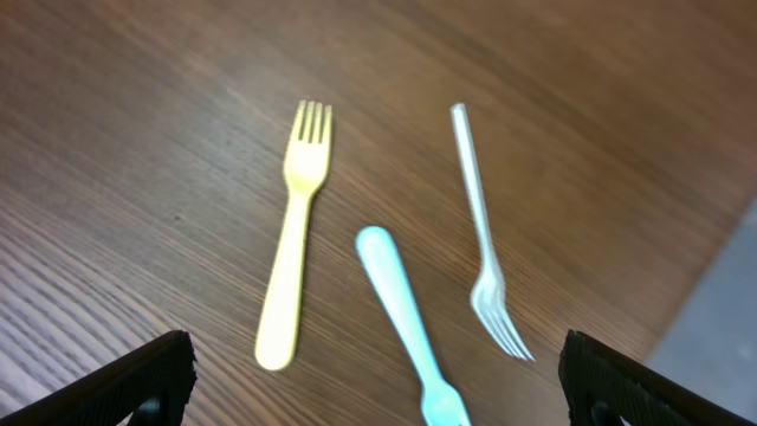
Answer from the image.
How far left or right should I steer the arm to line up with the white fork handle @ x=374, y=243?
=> 0.3cm to the left
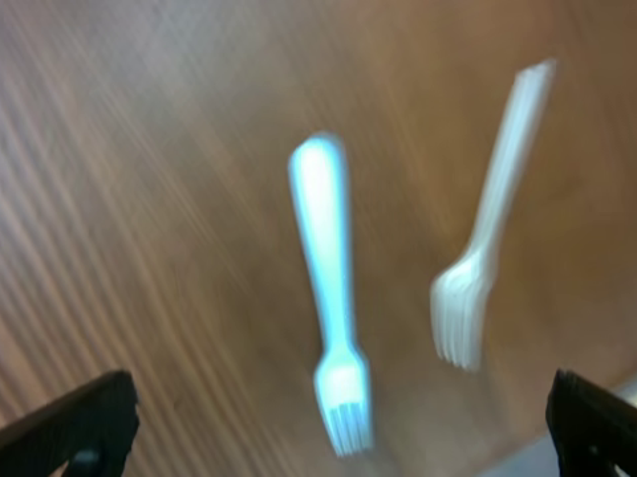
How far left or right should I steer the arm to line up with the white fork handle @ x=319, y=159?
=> 1.2cm to the left
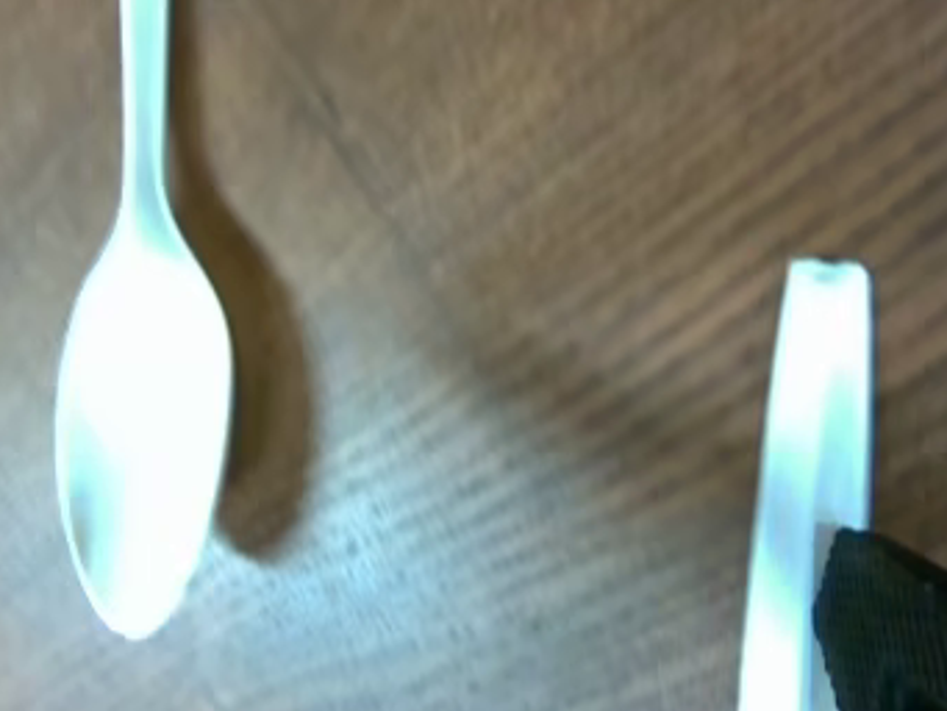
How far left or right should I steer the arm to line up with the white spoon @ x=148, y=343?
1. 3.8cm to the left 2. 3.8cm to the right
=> 1. 3.8cm to the left
